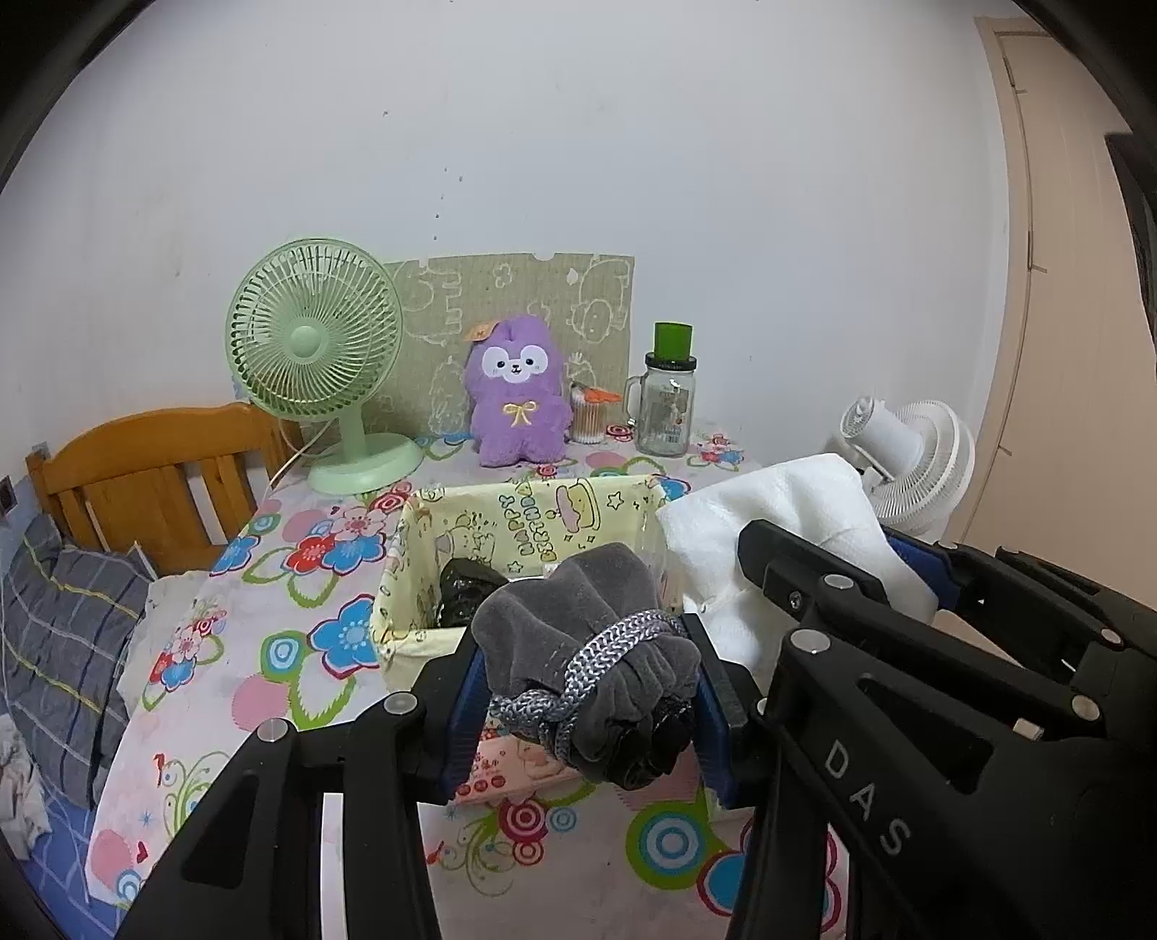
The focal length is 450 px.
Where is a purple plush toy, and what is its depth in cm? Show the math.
Position in the image: (512, 379)
Endpoints: (471, 397), (561, 385)
Apparent size = sqrt((561 - 471)^2 + (397 - 385)^2) = 91 px
Actual size: about 12.4 cm
Distance = focal length * actual size / apparent size = 450 * 12.4 / 91 = 61.3 cm
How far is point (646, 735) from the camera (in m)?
0.078
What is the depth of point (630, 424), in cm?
72.7
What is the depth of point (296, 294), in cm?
35.7
